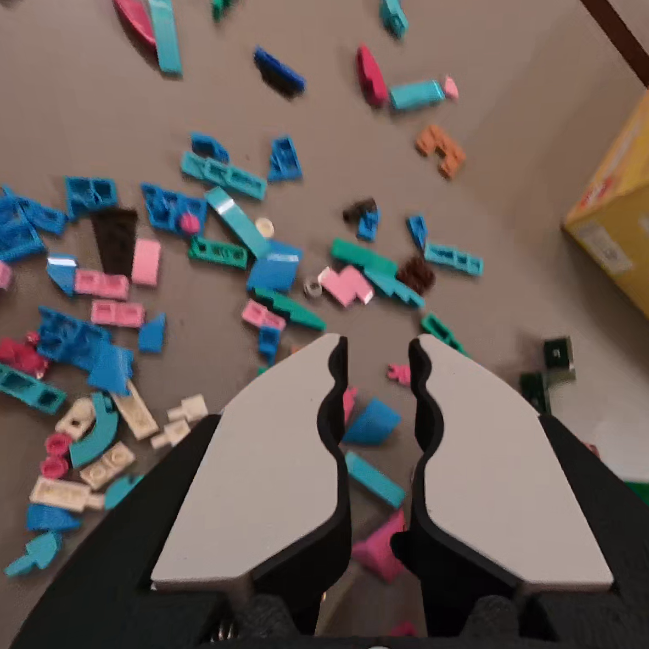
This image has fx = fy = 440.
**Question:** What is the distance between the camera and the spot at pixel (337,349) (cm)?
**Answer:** Roughly 11.9 centimetres

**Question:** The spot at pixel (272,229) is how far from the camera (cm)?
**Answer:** Roughly 20.0 centimetres

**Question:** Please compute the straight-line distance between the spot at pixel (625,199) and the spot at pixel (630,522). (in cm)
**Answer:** Roughly 19.7 centimetres

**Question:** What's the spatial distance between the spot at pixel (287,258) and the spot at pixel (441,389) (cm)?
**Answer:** Roughly 11.3 centimetres

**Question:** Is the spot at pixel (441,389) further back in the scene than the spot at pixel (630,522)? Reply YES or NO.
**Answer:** YES

